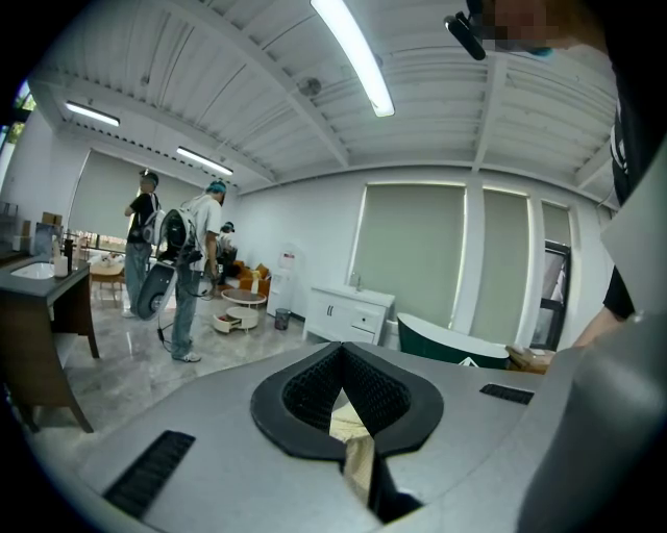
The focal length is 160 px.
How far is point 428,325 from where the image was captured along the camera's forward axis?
62.79 inches

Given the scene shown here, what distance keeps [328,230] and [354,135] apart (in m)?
1.499

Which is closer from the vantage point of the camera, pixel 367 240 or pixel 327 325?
pixel 327 325

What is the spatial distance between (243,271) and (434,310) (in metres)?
3.571

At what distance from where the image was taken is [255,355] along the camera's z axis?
137.4 centimetres

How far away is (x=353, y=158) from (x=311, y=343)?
2.832m

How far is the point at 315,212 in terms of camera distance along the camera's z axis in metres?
2.768

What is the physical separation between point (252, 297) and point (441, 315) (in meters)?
2.499

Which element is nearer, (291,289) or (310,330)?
(310,330)

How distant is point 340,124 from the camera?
1.645 meters

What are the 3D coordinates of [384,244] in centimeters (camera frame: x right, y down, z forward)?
(66.5, -31.8, 222.7)

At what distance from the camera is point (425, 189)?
2023 mm

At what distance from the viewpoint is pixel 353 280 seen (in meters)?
2.301

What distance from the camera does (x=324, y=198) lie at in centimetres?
271.9

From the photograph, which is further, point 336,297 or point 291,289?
point 291,289

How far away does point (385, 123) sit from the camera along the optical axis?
1501mm

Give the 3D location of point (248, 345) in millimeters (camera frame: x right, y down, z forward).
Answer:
(-997, 884, 1507)
